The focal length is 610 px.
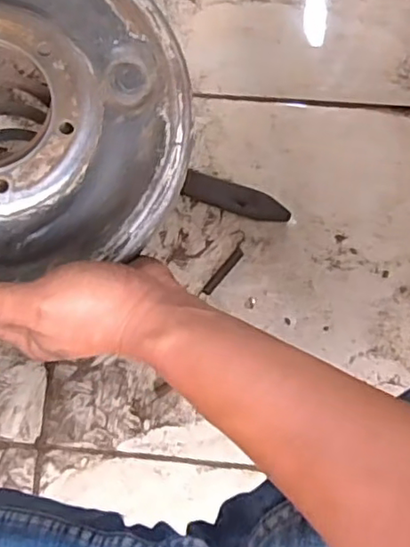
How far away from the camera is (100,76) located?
15.82 inches

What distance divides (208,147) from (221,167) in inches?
1.14

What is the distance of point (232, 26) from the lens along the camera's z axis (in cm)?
72.4

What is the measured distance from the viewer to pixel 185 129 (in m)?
0.392

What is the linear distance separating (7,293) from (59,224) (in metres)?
0.077

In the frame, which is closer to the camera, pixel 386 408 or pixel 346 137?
pixel 386 408

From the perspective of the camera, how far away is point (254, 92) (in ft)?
2.315

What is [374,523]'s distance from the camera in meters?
0.273

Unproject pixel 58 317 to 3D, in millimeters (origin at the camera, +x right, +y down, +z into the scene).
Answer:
(-80, 23, 324)

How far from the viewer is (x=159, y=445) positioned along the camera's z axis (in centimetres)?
64.0

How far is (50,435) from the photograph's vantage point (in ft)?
2.086

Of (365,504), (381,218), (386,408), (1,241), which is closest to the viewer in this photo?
(365,504)

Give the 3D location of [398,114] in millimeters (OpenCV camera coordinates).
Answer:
(222, -187, 710)

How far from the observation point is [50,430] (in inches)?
25.08

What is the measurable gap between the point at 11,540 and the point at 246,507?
139mm

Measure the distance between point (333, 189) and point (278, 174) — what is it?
6.3cm

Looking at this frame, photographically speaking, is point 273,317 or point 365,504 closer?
point 365,504

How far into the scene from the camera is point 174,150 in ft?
1.270

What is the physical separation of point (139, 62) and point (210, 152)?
28.2 centimetres

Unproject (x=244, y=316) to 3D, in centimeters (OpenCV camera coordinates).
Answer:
(3.9, 4.3, 65.9)

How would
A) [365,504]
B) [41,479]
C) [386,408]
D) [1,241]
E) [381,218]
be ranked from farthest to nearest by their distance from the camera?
[381,218]
[41,479]
[1,241]
[386,408]
[365,504]

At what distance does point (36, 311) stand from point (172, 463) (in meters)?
0.366
